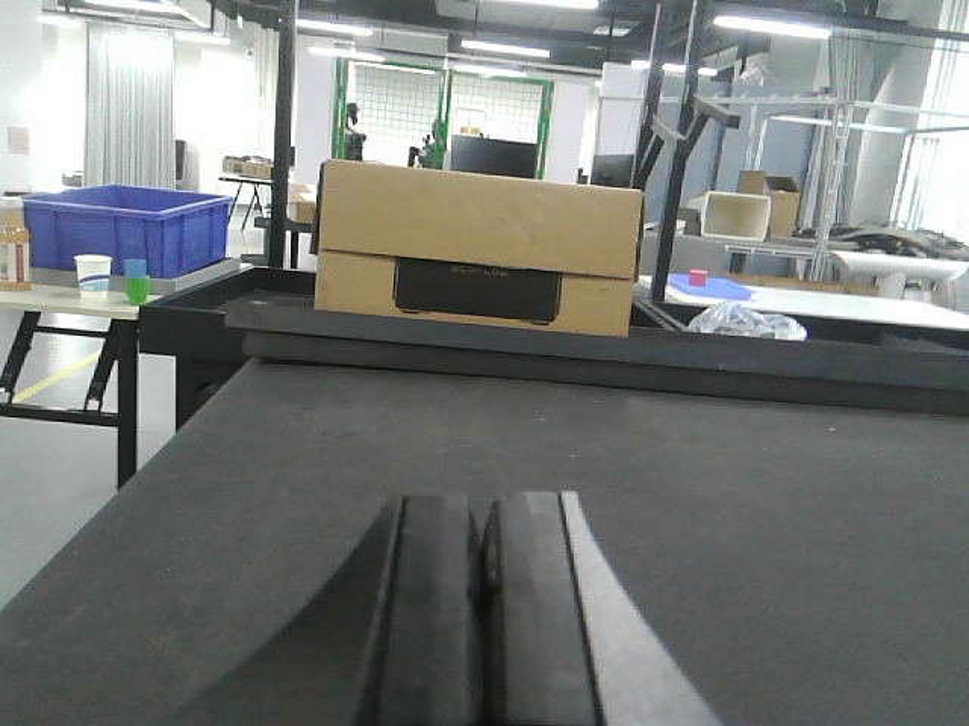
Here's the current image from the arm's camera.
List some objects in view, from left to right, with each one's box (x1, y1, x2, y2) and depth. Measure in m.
blue plastic crate: [24, 185, 232, 278]; 1.712 m
white paper cup: [74, 254, 112, 298]; 1.554 m
brown cardboard box: [316, 160, 642, 336]; 1.078 m
clear plastic bag: [689, 301, 807, 340]; 1.894 m

